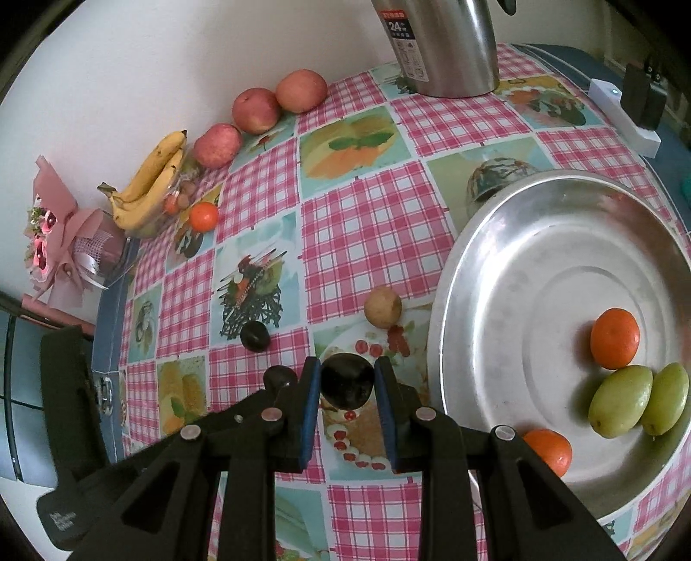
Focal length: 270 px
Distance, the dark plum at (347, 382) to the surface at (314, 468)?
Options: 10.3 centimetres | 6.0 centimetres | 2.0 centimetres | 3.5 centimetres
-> 10.3 centimetres
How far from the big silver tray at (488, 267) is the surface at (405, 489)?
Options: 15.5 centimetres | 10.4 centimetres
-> 15.5 centimetres
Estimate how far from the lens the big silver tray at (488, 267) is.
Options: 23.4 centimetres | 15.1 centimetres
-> 15.1 centimetres
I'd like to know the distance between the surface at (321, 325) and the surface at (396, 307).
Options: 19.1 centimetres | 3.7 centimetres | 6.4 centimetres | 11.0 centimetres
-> 6.4 centimetres
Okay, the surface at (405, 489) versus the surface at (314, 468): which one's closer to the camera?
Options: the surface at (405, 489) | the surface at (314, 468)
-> the surface at (405, 489)
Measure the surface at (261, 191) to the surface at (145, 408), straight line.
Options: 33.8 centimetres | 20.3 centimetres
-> 33.8 centimetres
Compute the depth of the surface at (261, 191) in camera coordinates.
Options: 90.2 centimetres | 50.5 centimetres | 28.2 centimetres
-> 28.2 centimetres
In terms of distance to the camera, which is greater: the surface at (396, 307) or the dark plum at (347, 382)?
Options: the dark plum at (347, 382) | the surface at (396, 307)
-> the surface at (396, 307)
